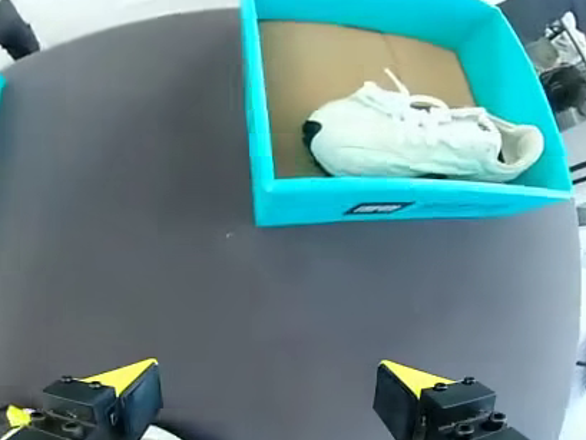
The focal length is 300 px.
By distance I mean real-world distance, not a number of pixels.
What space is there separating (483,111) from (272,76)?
252 mm

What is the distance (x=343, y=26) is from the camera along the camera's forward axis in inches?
14.93

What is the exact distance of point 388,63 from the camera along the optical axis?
381 mm

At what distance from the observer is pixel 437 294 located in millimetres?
340

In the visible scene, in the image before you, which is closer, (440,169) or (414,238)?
(440,169)

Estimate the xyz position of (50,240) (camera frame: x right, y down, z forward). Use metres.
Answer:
(-0.284, 0.014, 0.272)

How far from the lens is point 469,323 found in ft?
1.124

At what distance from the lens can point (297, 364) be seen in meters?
0.298

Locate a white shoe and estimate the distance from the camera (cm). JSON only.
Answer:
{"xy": [421, 141], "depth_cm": 26.4}

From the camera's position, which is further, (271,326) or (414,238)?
(414,238)

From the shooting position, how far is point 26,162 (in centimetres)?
27.9

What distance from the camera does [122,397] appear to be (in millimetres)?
66

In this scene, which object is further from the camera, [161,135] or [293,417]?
[161,135]

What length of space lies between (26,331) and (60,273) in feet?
0.331

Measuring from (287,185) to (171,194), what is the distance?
0.577 feet

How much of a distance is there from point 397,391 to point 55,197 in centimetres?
38.7

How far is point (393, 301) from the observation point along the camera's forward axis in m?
0.328

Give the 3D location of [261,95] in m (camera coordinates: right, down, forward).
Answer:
(-0.020, -0.085, 0.191)
